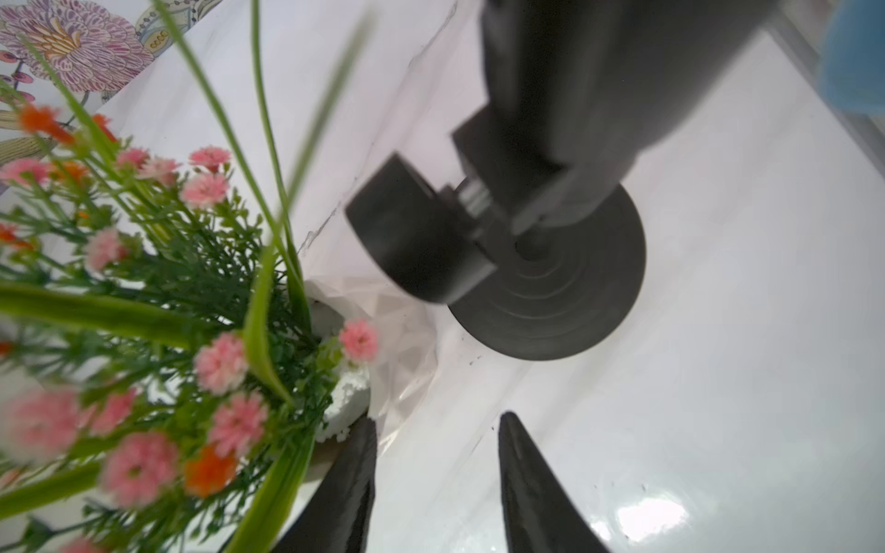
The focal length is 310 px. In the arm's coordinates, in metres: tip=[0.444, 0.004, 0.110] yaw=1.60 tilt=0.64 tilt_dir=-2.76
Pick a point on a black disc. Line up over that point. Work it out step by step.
Black disc: at (550, 296)
Spot straight below the gripper: (472, 376)
Gap right in the image ≈ 0.043 m
Gap up in the image ≈ 0.045 m
Image right, in the arm's axes = (cos(yaw), sin(yaw)) = (cos(1.60), sin(1.60)) = (-0.029, 1.000)
Image up, in the arm's axes = (-sin(yaw), cos(yaw)) = (-1.000, -0.029)
Move = gap right × image right + gap up × image up = 0.043 × (-0.029, 1.000) + 0.045 × (-1.000, -0.029) = (-0.046, 0.042) m
Goal = tip + move = (0.444, 0.004) + (-0.046, 0.042) = (0.398, 0.046) m
Distance to move = √((-0.046)² + 0.042²) = 0.062 m
Already lined up (within 0.02 m)? 0.062 ≥ 0.02, so no
